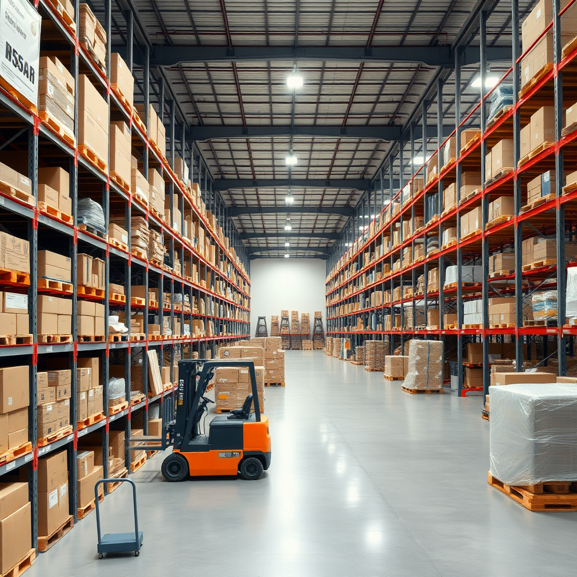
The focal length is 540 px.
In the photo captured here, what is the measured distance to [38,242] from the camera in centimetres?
666

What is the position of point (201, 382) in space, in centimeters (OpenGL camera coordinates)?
(-95, -103, -587)

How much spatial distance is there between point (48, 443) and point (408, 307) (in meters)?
16.5

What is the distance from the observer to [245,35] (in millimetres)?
11672

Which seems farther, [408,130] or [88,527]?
[408,130]

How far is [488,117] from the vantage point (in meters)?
10.8

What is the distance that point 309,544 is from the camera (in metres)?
3.93

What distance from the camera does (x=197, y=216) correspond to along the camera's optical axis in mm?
14180

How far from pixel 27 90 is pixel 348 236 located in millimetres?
28686

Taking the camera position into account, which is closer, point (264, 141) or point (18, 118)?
point (18, 118)

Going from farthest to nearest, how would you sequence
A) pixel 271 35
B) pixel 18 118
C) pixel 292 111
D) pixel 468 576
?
pixel 292 111
pixel 271 35
pixel 18 118
pixel 468 576

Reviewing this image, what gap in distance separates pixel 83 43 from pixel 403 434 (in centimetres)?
650

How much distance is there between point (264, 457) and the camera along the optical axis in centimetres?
588

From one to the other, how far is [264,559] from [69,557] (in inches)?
55.7

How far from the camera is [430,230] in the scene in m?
14.3

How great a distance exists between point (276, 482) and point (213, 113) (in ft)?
41.5

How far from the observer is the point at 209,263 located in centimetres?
1653

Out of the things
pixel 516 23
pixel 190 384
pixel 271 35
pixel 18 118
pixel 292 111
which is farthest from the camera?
pixel 292 111

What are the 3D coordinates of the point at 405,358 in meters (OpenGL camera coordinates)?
(3.57, -2.13, -16.38)

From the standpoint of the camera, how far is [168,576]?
346cm

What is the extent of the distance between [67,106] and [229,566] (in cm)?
405

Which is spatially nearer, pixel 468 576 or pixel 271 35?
pixel 468 576

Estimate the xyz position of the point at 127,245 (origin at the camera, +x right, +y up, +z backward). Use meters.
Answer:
(-2.04, 0.54, -6.82)
